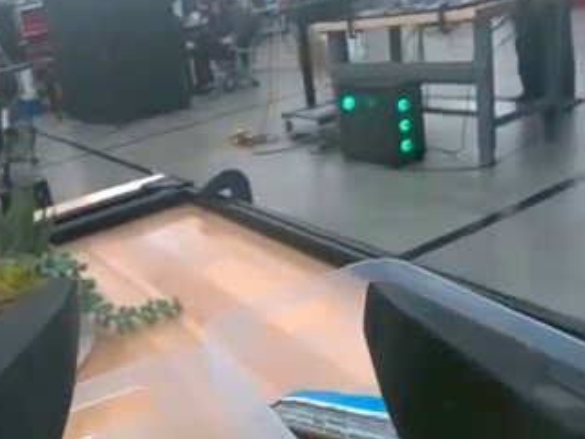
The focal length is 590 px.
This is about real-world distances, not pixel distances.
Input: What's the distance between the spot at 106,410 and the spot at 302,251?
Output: 348 millimetres
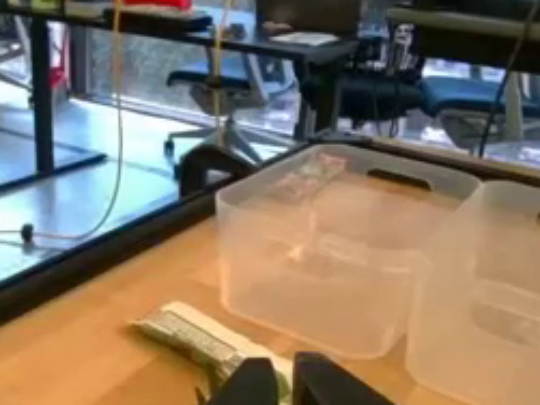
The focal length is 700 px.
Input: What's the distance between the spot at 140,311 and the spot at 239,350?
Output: 95 millimetres
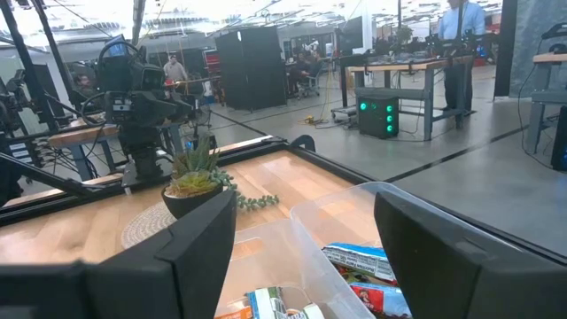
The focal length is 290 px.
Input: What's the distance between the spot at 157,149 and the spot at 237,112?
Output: 4704 millimetres
